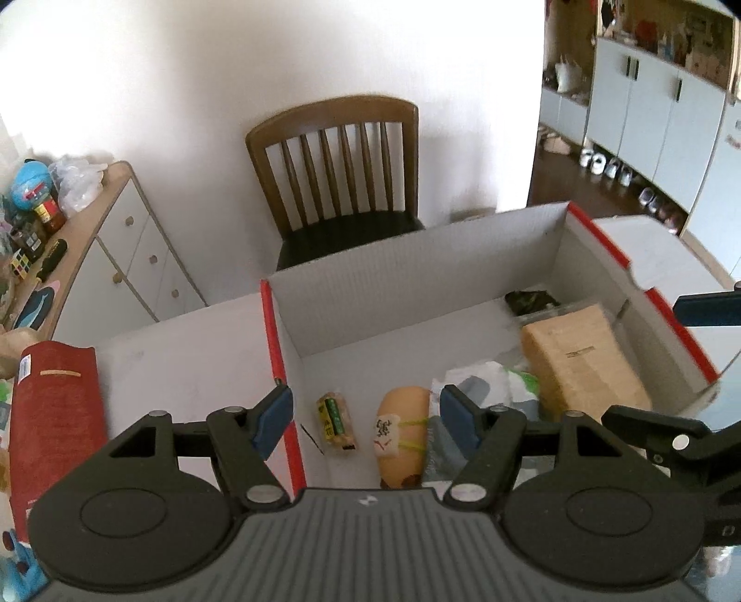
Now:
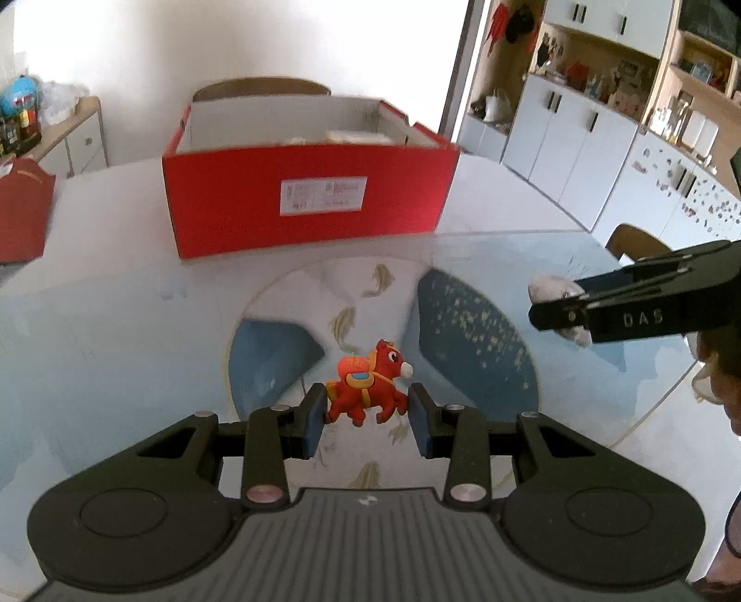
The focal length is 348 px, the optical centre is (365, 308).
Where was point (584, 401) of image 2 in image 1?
out of view
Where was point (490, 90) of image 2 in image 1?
[556, 57]
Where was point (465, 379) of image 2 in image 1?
out of view
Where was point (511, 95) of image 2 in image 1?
[580, 60]
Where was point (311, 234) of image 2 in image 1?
hidden
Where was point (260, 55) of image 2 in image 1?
[317, 73]
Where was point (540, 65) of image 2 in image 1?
[606, 26]
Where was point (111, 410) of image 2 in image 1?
out of view
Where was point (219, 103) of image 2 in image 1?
[323, 268]
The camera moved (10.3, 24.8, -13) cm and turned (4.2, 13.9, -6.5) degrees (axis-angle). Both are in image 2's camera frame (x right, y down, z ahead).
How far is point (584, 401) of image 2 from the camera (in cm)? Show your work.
In image 1: out of view, so can't triangulate
Depth ≈ 24.9 cm
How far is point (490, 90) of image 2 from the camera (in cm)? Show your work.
In image 1: (556, 57)
Lens distortion: too large to triangulate
Depth ≈ 249.1 cm
